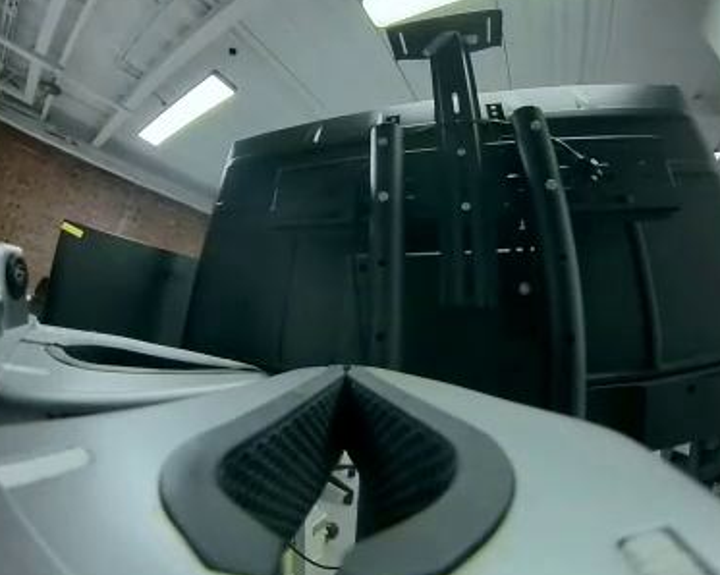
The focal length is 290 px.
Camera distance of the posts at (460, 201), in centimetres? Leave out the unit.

37.9

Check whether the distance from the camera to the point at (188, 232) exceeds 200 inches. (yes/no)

no

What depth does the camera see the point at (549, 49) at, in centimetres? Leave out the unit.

126.7

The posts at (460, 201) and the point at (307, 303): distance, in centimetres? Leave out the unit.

30.7

